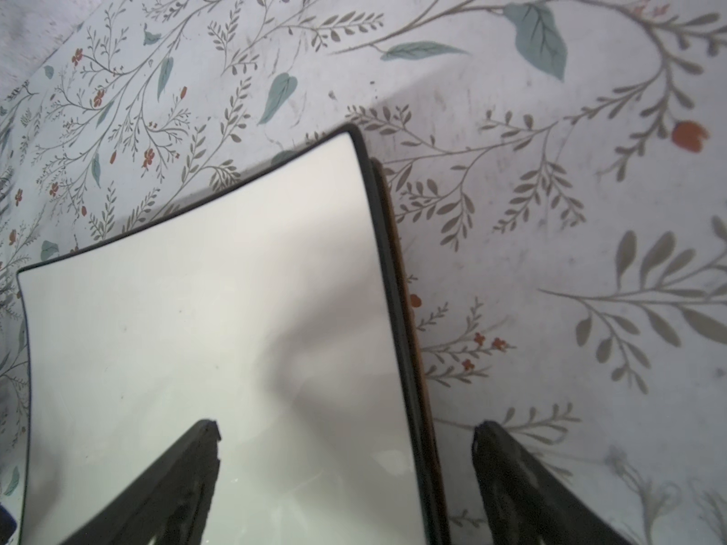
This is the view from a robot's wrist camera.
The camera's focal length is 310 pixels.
Input: Could you tell me how far apart the point at (341, 216) and the point at (130, 113) really are in inches? Round it. Just the number.
Output: 10
Input: what is distance of the point at (54, 350) to the camera
Answer in inches. Round it. Just the number.
Output: 6
Input: Tell me the distance between the camera and the point at (129, 52). Answer in inches. Round it. Just the number.
Output: 10
Input: At what distance from the camera does the point at (10, 81) appear in inches? Round it. Just the number.
Output: 13
Input: Give me the range from the camera to the point at (509, 121). Answer in inches. Round it. Just the number.
Output: 5
Input: Please report the distance between the lens and the point at (130, 113). Answer in inches. Round it. Just the number.
Output: 9
Input: distance between the point at (54, 350) and the point at (129, 52) in inches? Round it. Just the number.
Output: 9
